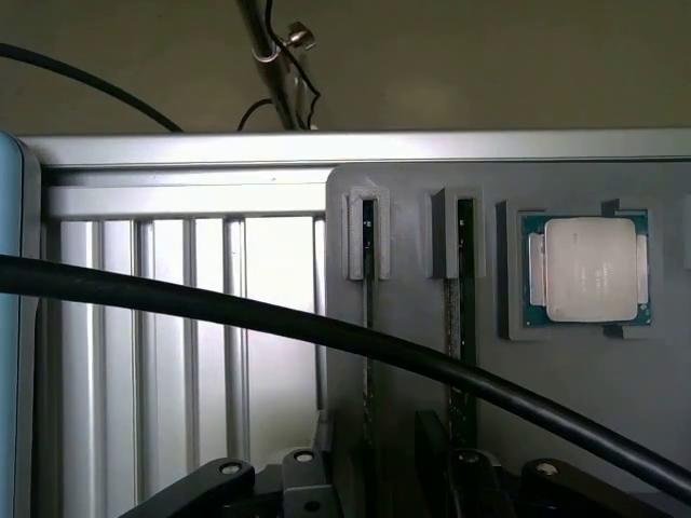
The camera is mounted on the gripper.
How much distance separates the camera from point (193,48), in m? Maybe 1.067 metres.
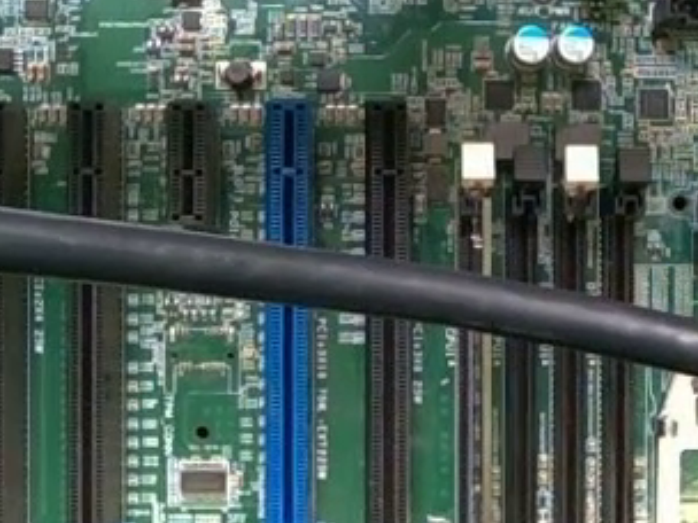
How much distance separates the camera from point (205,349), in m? Maybe 0.198 metres.
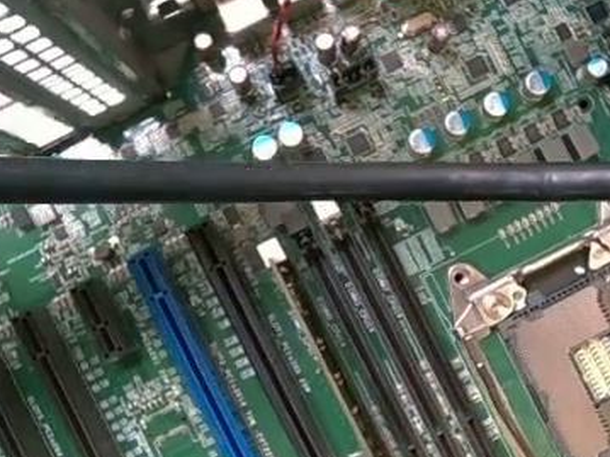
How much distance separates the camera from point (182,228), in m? Maybe 0.222 metres.
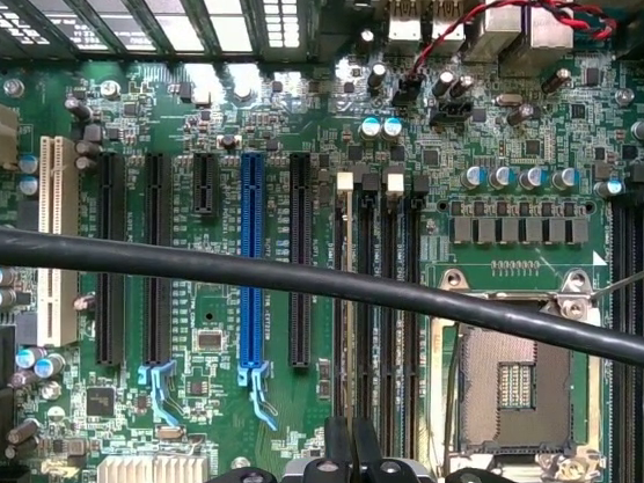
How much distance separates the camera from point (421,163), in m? Maybe 0.205 metres.
